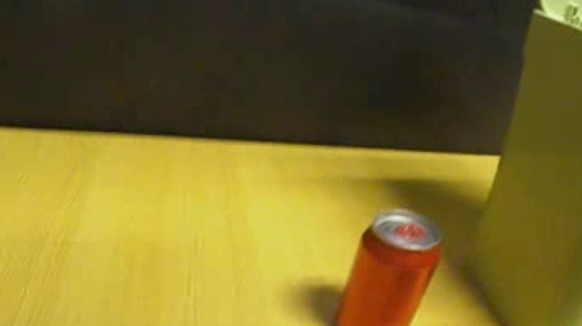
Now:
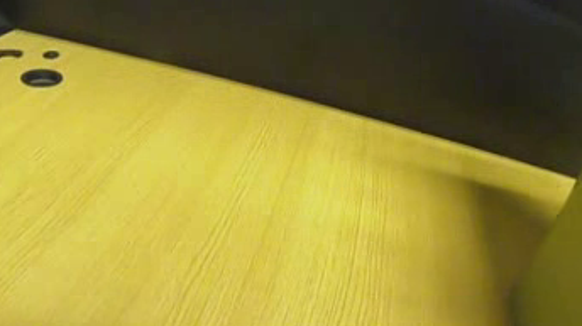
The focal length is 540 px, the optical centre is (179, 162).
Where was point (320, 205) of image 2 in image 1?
[276, 236]
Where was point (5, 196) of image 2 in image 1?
out of view
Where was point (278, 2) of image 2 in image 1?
[178, 50]
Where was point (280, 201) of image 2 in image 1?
[239, 242]
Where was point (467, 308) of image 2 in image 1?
[442, 293]
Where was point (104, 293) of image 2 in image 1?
out of view
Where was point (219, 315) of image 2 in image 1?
out of view
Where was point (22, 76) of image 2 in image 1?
out of view
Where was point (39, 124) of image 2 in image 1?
out of view
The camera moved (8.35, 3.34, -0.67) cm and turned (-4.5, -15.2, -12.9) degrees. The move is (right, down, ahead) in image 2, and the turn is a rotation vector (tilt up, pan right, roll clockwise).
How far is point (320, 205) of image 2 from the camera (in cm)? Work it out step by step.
Same point in image 1: (276, 236)
Lens distortion: too large to triangulate
Estimated depth ≈ 51.3 cm
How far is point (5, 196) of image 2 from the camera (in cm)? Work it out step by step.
Same point in image 1: out of view, so can't triangulate
Estimated depth ≈ 46.7 cm
